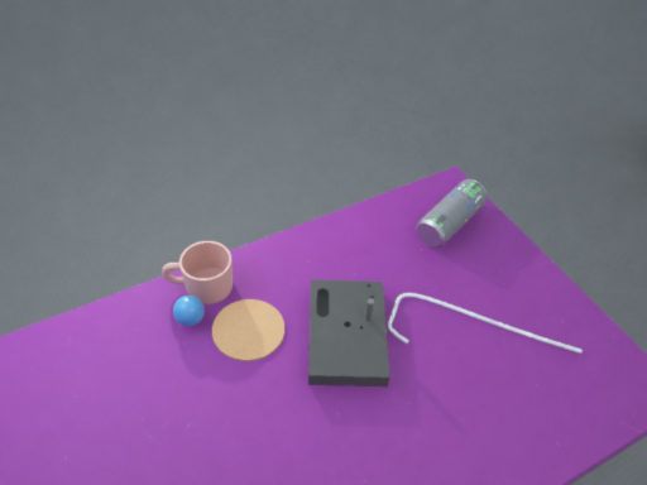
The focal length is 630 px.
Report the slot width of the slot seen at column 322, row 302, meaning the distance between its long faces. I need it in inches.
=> 0.7
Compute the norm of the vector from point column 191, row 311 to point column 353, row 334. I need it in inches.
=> 8.8
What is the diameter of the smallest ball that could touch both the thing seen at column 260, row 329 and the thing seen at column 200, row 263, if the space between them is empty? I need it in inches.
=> 0.6
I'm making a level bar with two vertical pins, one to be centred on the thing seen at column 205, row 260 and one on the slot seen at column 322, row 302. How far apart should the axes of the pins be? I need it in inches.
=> 6.8
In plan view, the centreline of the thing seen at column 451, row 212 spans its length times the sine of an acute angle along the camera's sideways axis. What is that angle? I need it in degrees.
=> 38
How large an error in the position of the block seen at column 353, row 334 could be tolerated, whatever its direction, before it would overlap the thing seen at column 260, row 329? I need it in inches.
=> 1.4
